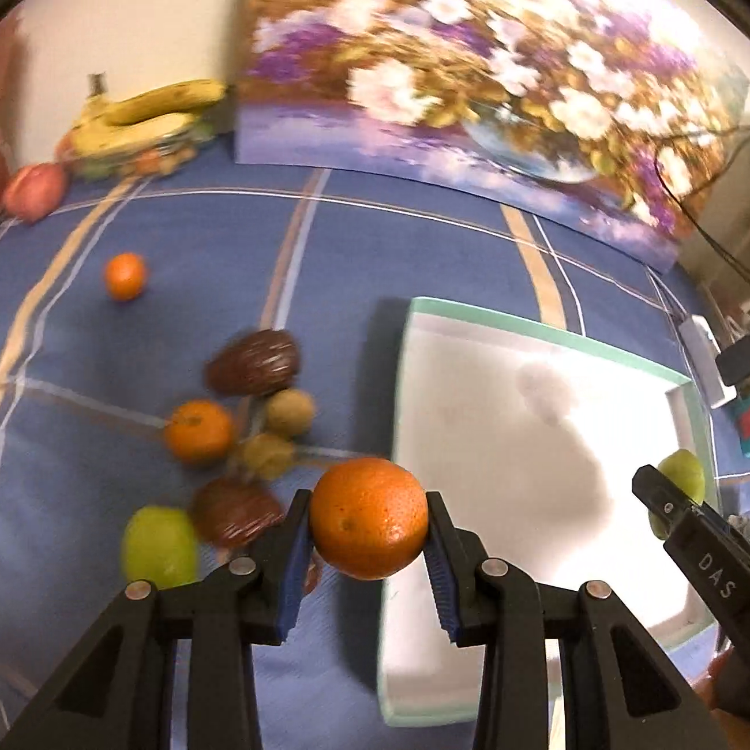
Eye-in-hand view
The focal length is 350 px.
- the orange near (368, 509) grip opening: 3 cm.
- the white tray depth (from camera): 21 cm.
